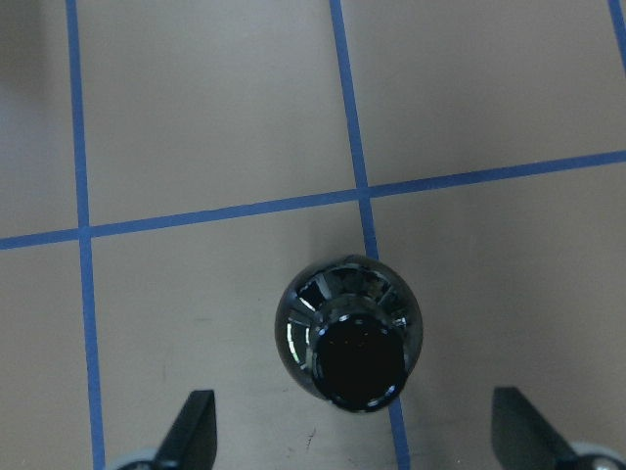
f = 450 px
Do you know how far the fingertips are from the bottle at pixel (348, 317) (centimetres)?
5.2 cm.
